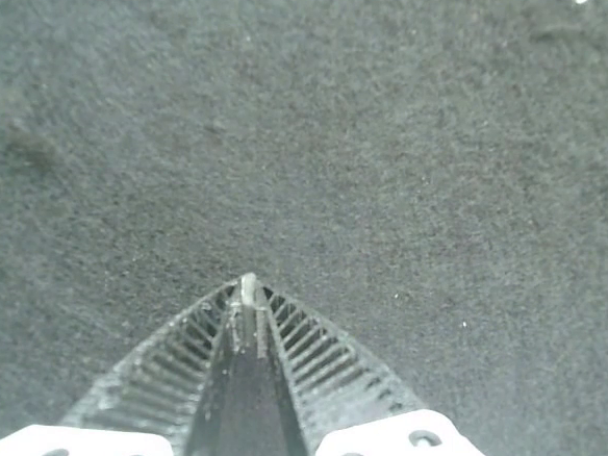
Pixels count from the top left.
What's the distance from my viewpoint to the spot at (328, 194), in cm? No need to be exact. 12 cm.
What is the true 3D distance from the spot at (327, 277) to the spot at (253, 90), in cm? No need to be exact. 5 cm.
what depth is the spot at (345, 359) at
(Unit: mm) 97 mm.
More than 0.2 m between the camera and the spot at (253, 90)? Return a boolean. False
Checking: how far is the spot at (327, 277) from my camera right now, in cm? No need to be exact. 12 cm.
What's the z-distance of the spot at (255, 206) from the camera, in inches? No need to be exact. 5 in.
